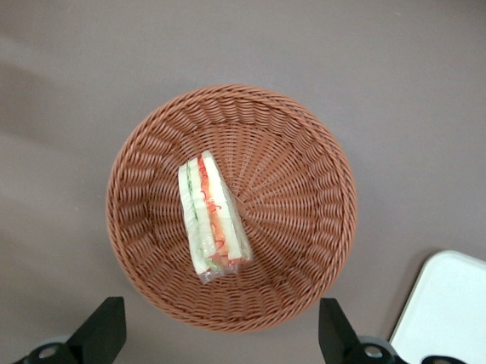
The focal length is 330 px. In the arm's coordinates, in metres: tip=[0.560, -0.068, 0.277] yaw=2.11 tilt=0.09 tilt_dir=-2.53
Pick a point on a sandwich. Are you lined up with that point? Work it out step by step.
Sandwich: pixel (214, 215)
Where the gripper would land: (237, 237)
Gap right in the image ~ -0.024 m
Gap up in the image ~ 0.020 m
Image right, in the arm's axes = (cos(yaw), sin(yaw)) = (cos(2.11), sin(2.11)) = (-0.513, 0.858)
Image up, in the arm's axes = (-sin(yaw), cos(yaw)) = (-0.858, -0.513)
Move = gap right * image right + gap up * image up = -0.024 * (-0.513, 0.858) + 0.020 * (-0.858, -0.513) = (-0.005, -0.031) m
Target = tip + move = (0.560, -0.068) + (-0.005, -0.031) = (0.555, -0.099) m
Length of the move = sqrt((-0.005)**2 + (-0.031)**2) = 0.031 m
Lined up (within 0.02 m)? 0.031 >= 0.02, so no
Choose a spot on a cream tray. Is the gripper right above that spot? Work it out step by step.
Cream tray: pixel (468, 321)
Where the gripper would land: (237, 237)
Gap right in the image ~ 0.311 m
Gap up in the image ~ -0.145 m
Image right, in the arm's axes = (cos(yaw), sin(yaw)) = (cos(2.11), sin(2.11)) = (-0.513, 0.858)
Image up, in the arm's axes = (-sin(yaw), cos(yaw)) = (-0.858, -0.513)
Move = gap right * image right + gap up * image up = 0.311 * (-0.513, 0.858) + (-0.145) * (-0.858, -0.513) = (-0.035, 0.341) m
Target = tip + move = (0.560, -0.068) + (-0.035, 0.341) = (0.525, 0.273) m
Length of the move = sqrt((-0.035)**2 + 0.341**2) = 0.343 m
Lined up (within 0.02 m)? 0.343 >= 0.02, so no
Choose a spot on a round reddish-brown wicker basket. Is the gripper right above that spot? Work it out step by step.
Round reddish-brown wicker basket: pixel (298, 160)
Where the gripper would land: (237, 237)
Gap right in the image ~ 0.075 m
Gap up in the image ~ 0.077 m
Image right, in the arm's axes = (cos(yaw), sin(yaw)) = (cos(2.11), sin(2.11)) = (-0.513, 0.858)
Image up, in the arm's axes = (-sin(yaw), cos(yaw)) = (-0.858, -0.513)
Move = gap right * image right + gap up * image up = 0.075 * (-0.513, 0.858) + 0.077 * (-0.858, -0.513) = (-0.105, 0.025) m
Target = tip + move = (0.560, -0.068) + (-0.105, 0.025) = (0.455, -0.043) m
Length of the move = sqrt((-0.105)**2 + 0.025**2) = 0.108 m
Lined up (within 0.02 m)? 0.108 >= 0.02, so no
